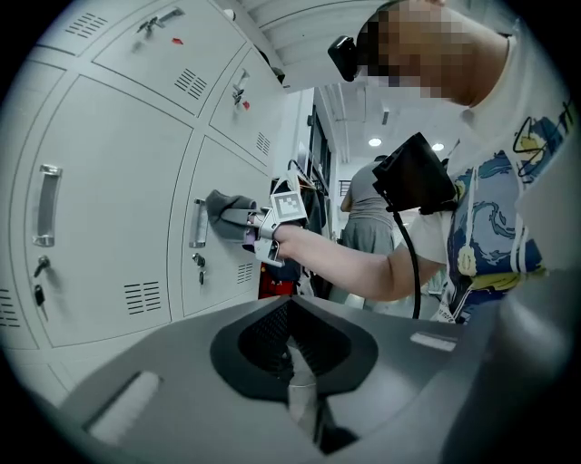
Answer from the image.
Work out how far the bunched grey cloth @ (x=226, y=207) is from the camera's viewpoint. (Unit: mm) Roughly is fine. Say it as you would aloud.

Two hundred ninety-six millimetres

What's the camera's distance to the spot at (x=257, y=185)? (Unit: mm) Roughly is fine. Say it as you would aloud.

Four hundred thirty-nine millimetres

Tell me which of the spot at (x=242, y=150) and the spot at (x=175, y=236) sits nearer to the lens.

The spot at (x=175, y=236)

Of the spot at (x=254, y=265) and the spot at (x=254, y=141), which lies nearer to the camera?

The spot at (x=254, y=141)

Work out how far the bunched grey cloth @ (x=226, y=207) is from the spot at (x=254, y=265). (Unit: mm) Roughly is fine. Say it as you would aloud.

Two hundred fifty-one millimetres

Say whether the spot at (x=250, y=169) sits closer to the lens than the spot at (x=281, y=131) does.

Yes

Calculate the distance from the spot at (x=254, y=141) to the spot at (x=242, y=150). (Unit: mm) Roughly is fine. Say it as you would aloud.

Seventy millimetres

